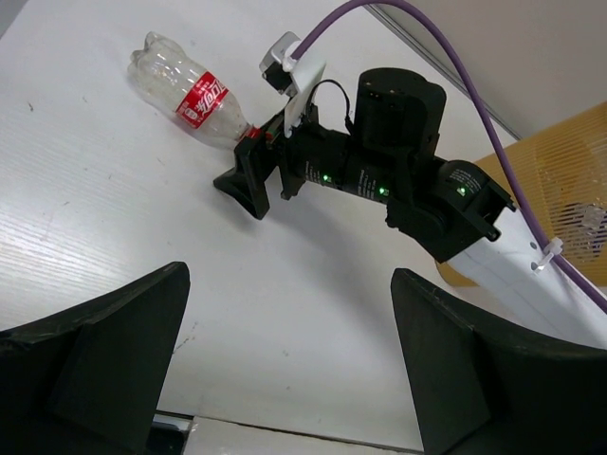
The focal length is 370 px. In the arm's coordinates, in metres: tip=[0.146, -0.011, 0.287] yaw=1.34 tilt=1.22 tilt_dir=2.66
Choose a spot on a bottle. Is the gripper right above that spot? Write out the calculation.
Bottle: at (177, 85)
Going straight down, the gripper lands at: (145, 306)
Gap right in the picture ≈ -0.003 m
Gap up in the picture ≈ 0.223 m
Picture right, in the arm's axes = (cos(yaw), sin(yaw)) = (cos(1.34), sin(1.34)) = (0.229, 0.973)
Picture up, in the arm's axes = (-sin(yaw), cos(yaw)) = (-0.973, 0.229)
Move = gap right · picture right + gap up · picture up = -0.003 · (0.229, 0.973) + 0.223 · (-0.973, 0.229) = (-0.218, 0.048) m
Goal = tip + move = (0.146, -0.011) + (-0.218, 0.048) = (-0.072, 0.037) m
Distance to move = √((-0.218)² + 0.048²) = 0.223 m
Lined up (within 0.02 m)? 0.223 ≥ 0.02, so no
